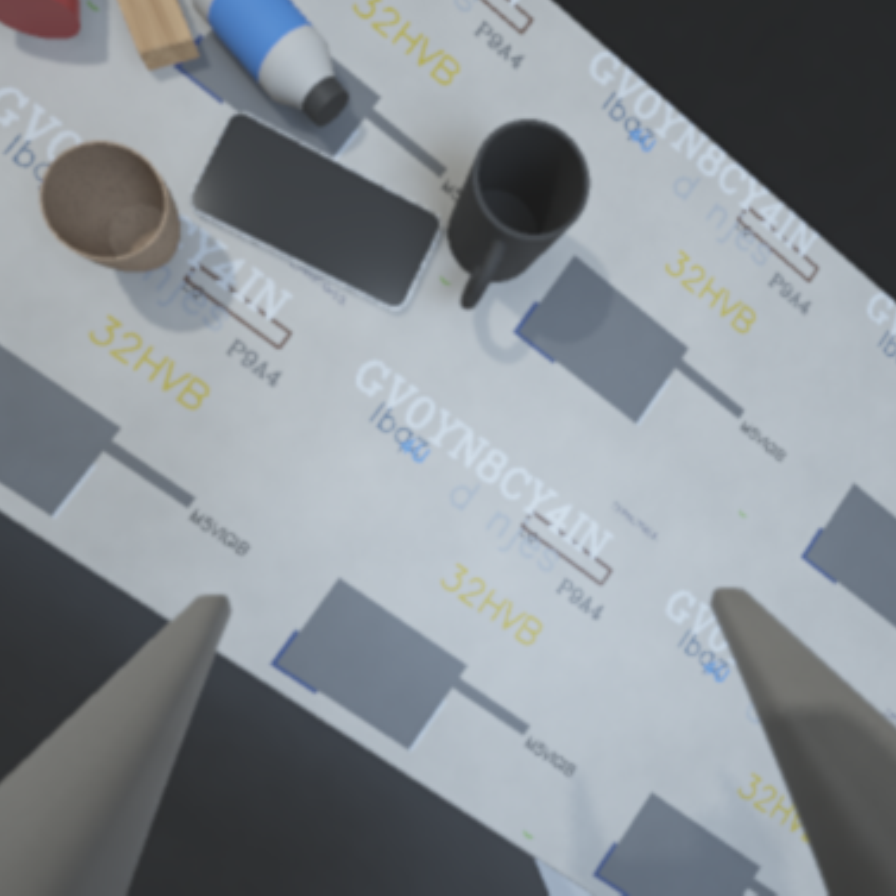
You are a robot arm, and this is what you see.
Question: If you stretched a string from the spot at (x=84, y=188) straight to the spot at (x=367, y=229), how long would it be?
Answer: about 173mm

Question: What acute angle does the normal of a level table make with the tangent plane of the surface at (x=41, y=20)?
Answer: about 0°

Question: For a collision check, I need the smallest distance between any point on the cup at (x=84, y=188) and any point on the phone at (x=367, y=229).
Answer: about 12mm

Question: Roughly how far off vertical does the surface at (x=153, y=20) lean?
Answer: about 90°

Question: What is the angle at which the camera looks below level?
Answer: about 82°

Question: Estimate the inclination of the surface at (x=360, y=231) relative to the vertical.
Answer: about 90°

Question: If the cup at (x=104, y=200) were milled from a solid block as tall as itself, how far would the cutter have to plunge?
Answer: about 69mm

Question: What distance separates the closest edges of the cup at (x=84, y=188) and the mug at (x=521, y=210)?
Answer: about 170mm

